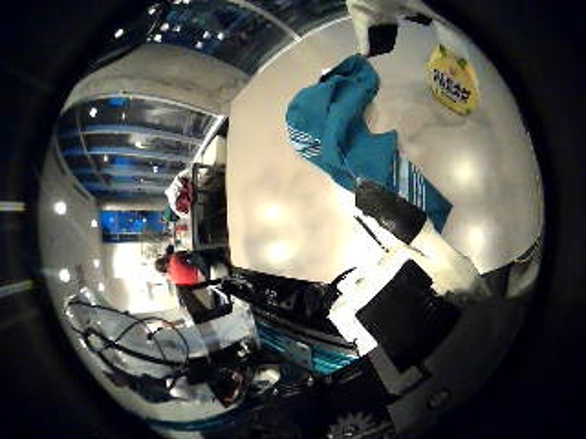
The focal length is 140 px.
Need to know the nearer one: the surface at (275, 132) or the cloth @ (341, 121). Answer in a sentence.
The nearer to the camera, of the surface at (275, 132) and the cloth @ (341, 121), is the cloth @ (341, 121).
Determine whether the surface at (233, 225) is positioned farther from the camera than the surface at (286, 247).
Yep.
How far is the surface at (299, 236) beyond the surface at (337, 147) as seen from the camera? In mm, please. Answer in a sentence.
The depth gap between the surface at (337, 147) and the farther surface at (299, 236) is 151 mm.
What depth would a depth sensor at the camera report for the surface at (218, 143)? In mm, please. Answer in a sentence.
Relative to the camera, the surface at (218, 143) sits at a depth of 1739 mm.
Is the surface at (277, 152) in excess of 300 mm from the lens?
Yep.
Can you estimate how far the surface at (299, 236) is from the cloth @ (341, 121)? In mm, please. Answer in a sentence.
A straight line from the cloth @ (341, 121) to the surface at (299, 236) would be 257 mm long.
